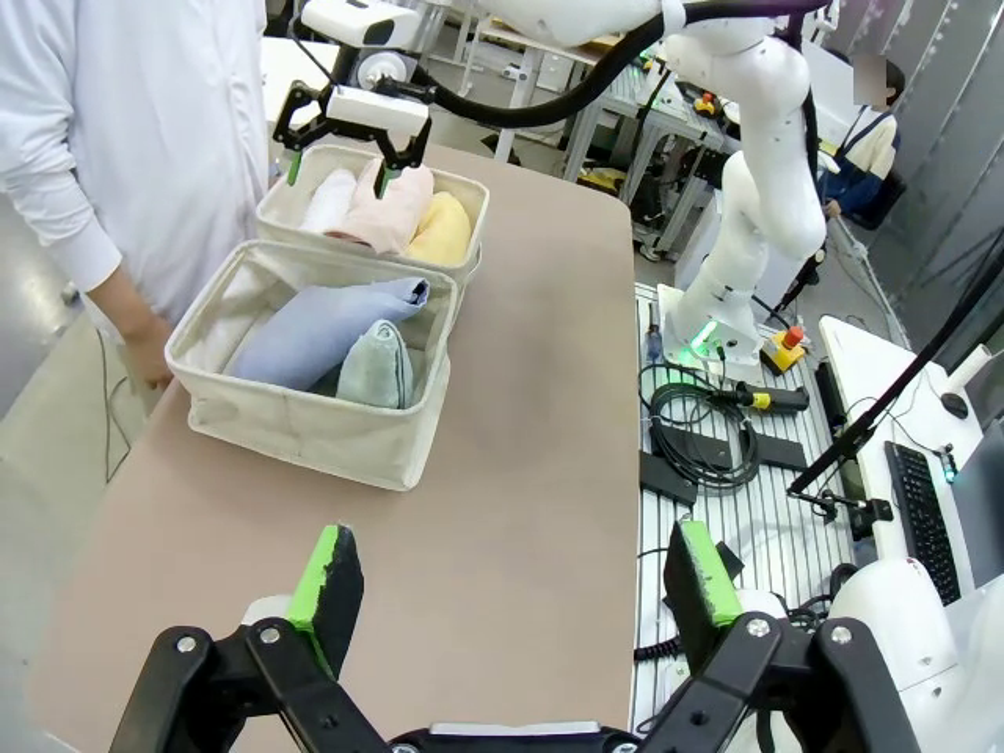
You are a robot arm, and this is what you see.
The image puts the white towel at (378, 377) at a depth of 51.2 centimeters.
In reality, the white towel at (378, 377) is 6.1 centimeters wide.
The estimated depth of the keyboard at (926, 529) from the camera is 84.0 centimeters.
